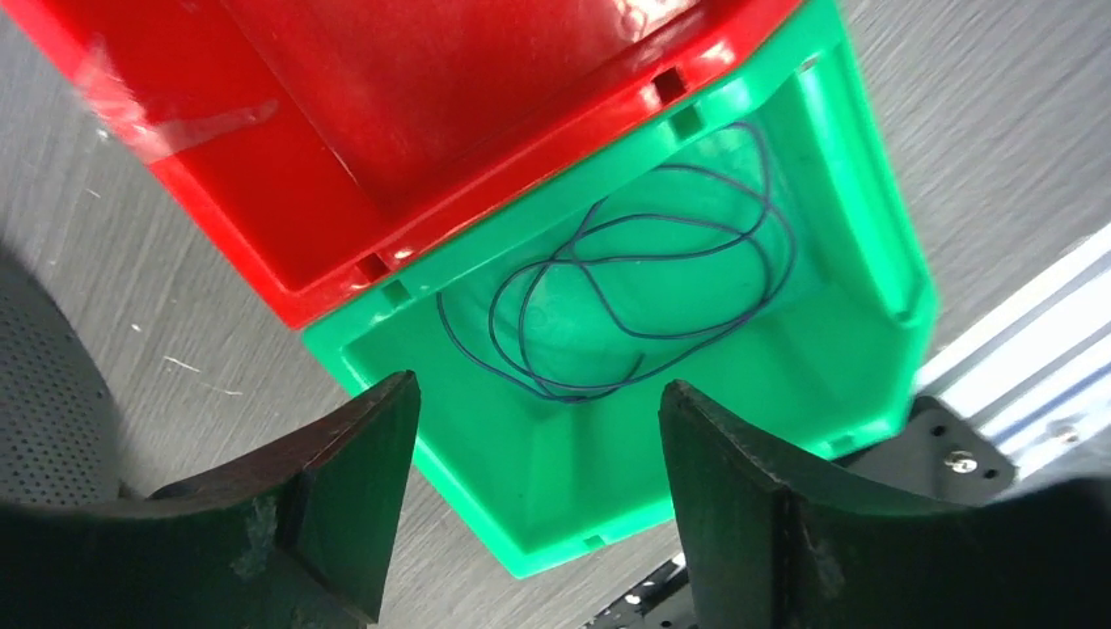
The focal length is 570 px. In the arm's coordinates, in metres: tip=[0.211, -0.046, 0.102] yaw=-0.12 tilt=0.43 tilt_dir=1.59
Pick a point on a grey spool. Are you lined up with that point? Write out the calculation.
Grey spool: at (59, 465)
Where the gripper would land: (554, 267)
Offset right in the image: about -0.215 m
Offset up in the image: about -0.082 m
Image right, in the arm's axes = (cos(yaw), sin(yaw)) = (cos(-0.12), sin(-0.12)) = (0.993, -0.120)
Image up, in the arm's axes = (-sin(yaw), cos(yaw)) = (0.120, 0.993)
Move = offset right * image right + offset up * image up = -0.215 * (0.993, -0.120) + (-0.082) * (0.120, 0.993) = (-0.223, -0.056) m
Goal = tip + move = (0.211, -0.046) + (-0.223, -0.056) = (-0.012, -0.102) m
Distance to move = sqrt((-0.223)^2 + (-0.056)^2) = 0.230 m
Lined up (within 0.02 m)? 0.230 >= 0.02, so no
